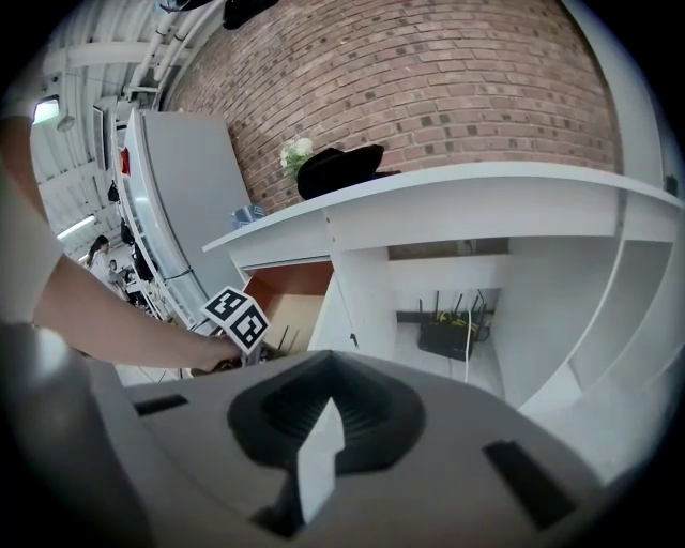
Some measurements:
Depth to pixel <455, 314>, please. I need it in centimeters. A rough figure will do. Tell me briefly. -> The estimated depth of pixel <455, 314> from the camera is 72 cm.
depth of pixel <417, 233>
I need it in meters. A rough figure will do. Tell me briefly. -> Pixel <417, 233> lies at roughly 0.20 m from the camera.
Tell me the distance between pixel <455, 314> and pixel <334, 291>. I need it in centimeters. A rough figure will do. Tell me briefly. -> Pixel <334, 291> lies at a distance from pixel <455, 314> of about 78 cm.
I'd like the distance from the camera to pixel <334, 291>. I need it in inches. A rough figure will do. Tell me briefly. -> In this image, the depth of pixel <334, 291> is roughly 11 in.
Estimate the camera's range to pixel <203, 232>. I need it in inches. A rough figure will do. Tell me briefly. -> Measured from the camera, pixel <203, 232> is 24 in away.
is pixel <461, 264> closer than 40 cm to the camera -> No.
